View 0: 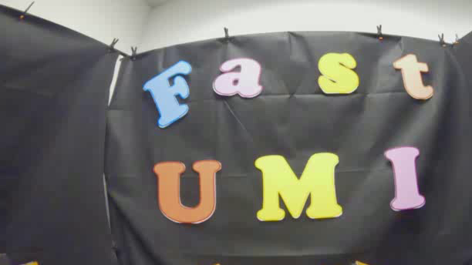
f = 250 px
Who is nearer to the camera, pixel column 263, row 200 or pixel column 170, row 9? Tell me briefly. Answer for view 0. Pixel column 263, row 200.
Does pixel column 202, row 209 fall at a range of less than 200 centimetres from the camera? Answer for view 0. Yes
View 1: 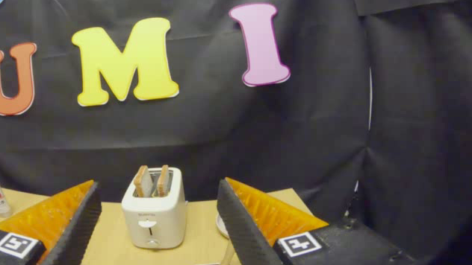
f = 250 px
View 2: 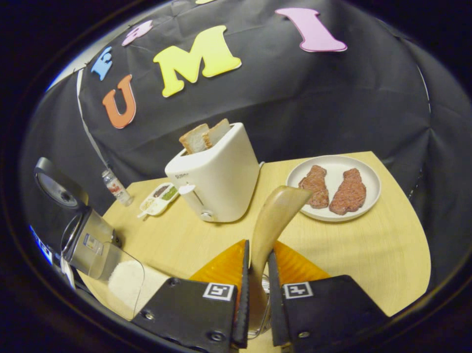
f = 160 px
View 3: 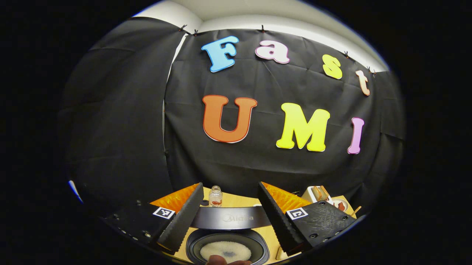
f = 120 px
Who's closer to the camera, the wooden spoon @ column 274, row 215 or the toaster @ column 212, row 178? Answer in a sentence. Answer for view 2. The nearer one is the wooden spoon.
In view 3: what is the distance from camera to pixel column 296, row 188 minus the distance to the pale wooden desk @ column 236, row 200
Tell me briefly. 8.4 centimetres.
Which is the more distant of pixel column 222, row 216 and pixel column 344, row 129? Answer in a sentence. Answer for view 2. Pixel column 344, row 129 is further away.
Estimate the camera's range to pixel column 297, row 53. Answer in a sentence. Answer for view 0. I'd estimate 118.3 centimetres.
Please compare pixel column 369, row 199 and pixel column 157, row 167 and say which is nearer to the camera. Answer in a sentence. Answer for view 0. Pixel column 369, row 199 is closest.
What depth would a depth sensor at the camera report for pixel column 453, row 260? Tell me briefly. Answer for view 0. Roughly 63.2 centimetres from the viewpoint.
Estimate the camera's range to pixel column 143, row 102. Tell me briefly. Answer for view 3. About 50.3 centimetres.
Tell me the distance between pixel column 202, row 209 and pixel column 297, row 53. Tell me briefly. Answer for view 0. Approximately 96.5 centimetres.
